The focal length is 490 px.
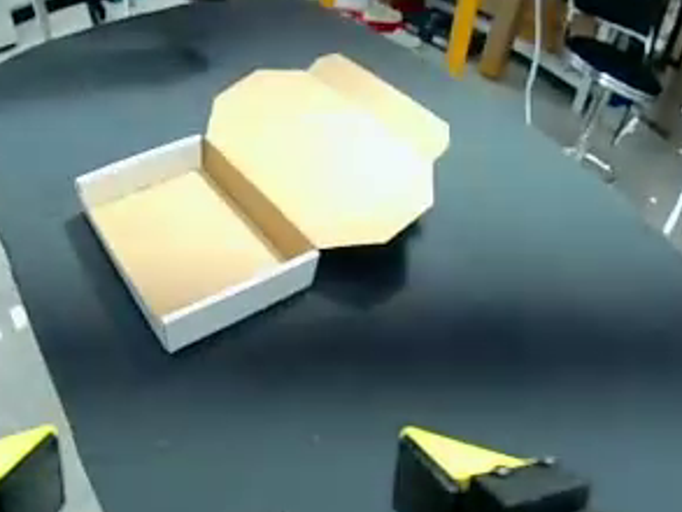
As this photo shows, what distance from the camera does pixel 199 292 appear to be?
1.320ft

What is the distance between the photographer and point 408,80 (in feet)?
2.384

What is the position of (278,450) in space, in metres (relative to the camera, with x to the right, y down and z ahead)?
(-0.040, 0.139, 0.328)

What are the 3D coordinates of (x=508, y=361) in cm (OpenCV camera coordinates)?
(15.2, 9.2, 41.0)

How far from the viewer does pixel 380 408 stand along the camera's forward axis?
1.191ft

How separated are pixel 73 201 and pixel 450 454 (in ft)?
1.581

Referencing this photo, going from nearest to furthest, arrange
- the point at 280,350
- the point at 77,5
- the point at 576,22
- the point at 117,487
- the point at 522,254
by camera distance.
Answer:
the point at 117,487 → the point at 280,350 → the point at 522,254 → the point at 576,22 → the point at 77,5

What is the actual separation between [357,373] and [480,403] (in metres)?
0.107

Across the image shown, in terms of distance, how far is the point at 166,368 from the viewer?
0.354m

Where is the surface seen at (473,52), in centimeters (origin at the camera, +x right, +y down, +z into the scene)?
(85.3, -119.4, 269.6)

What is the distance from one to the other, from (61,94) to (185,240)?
372 millimetres

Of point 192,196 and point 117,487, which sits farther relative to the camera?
point 192,196

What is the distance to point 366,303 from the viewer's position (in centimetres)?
42.8

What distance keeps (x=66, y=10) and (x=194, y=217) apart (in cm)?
331.9

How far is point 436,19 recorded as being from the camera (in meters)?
2.772

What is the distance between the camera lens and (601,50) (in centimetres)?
140.8

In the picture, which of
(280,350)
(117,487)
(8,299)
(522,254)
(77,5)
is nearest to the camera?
(117,487)

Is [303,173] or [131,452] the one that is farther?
[303,173]

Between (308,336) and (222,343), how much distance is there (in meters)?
0.070

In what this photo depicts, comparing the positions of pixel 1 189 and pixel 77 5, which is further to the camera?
pixel 77 5

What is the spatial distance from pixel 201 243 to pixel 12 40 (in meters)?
2.954

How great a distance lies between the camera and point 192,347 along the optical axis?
37.0 cm

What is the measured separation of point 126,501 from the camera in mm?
280
